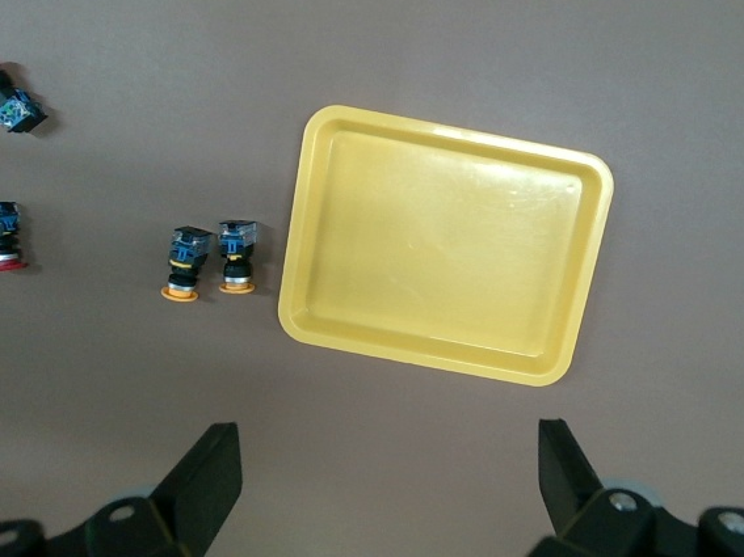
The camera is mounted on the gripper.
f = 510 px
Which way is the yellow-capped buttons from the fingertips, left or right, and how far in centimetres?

left: 18.6

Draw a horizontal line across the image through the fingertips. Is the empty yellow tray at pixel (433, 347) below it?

no

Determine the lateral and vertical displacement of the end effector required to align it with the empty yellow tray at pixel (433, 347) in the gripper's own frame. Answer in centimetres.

right: 2.7, then down: 10.7

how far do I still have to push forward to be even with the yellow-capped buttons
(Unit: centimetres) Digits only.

39.1

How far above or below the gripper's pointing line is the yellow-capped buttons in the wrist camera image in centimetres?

up: 0.2

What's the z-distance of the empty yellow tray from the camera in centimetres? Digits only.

58.3

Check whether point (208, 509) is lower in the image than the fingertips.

yes

